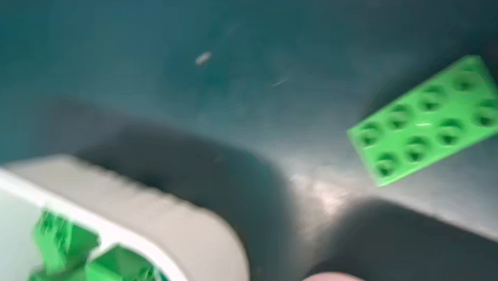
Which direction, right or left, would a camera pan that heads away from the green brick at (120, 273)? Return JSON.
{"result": "right"}
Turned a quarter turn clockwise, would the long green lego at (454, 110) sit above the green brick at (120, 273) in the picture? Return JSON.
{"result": "no"}
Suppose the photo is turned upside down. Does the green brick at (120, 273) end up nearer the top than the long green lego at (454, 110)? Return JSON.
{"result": "yes"}
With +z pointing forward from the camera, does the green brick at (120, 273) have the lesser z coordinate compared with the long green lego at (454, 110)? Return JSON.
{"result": "no"}
